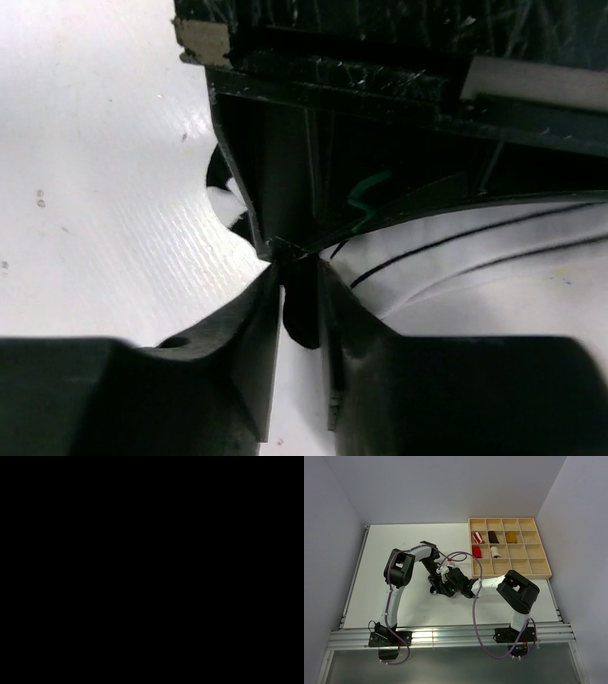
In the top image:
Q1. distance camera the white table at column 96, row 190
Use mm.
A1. 179 mm

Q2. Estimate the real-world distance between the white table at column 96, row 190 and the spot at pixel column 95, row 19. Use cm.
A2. 8.3 cm

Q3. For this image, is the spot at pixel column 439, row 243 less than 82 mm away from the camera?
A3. nope

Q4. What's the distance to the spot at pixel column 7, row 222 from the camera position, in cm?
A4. 19.0 cm

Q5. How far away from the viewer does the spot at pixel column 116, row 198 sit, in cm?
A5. 17.7 cm

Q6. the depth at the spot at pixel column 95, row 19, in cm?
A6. 17.9 cm

